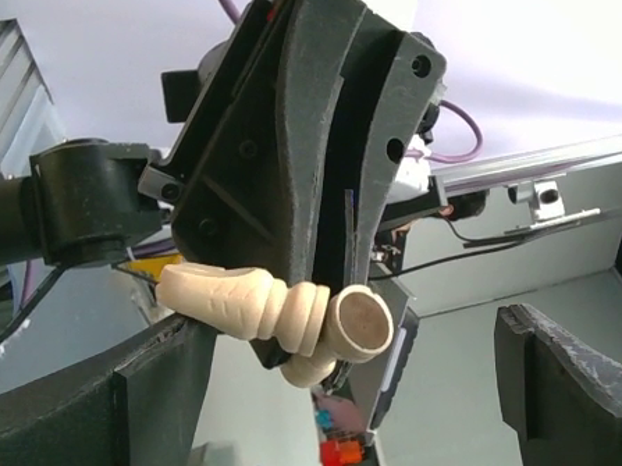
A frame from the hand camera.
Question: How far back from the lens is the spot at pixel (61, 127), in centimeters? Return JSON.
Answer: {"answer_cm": 75.0}

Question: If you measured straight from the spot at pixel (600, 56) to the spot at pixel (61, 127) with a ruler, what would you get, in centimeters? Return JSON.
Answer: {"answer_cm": 69.6}

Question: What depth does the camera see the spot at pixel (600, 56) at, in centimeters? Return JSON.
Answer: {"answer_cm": 76.4}

